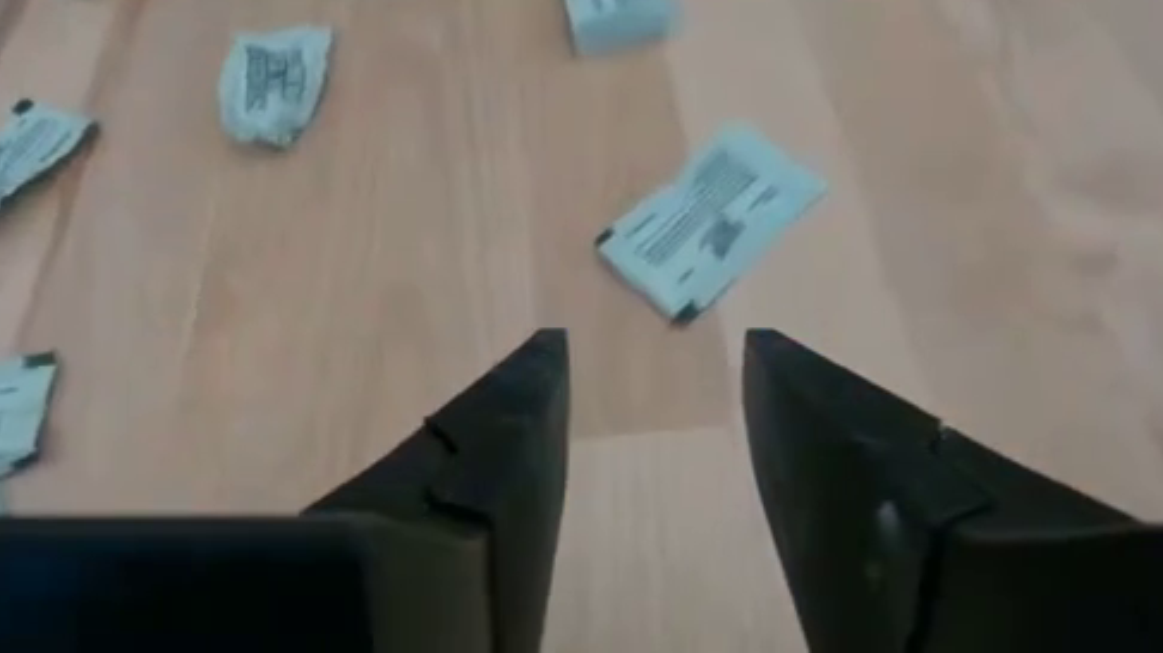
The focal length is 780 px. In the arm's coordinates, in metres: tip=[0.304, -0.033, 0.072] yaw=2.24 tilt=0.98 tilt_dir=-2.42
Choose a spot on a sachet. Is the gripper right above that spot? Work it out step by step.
Sachet: at (711, 223)
Where the gripper would land: (654, 515)
Error right in the image ≈ 0.020 m
Error up in the image ≈ 0.077 m
Image right, in the arm's axes = (cos(yaw), sin(yaw)) = (cos(2.24), sin(2.24)) = (-0.620, 0.784)
Image up, in the arm's axes = (-sin(yaw), cos(yaw)) = (-0.784, -0.620)
Move = error right × image right + error up × image up = 0.020 × (-0.620, 0.784) + 0.077 × (-0.784, -0.620) = (-0.073, -0.032) m
New position = tip + move = (0.304, -0.033) + (-0.073, -0.032) = (0.231, -0.065) m
Length of the move = √((-0.073)² + (-0.032)²) = 0.080 m
Lined up (within 0.02 m)? 0.080 ≥ 0.02, so no
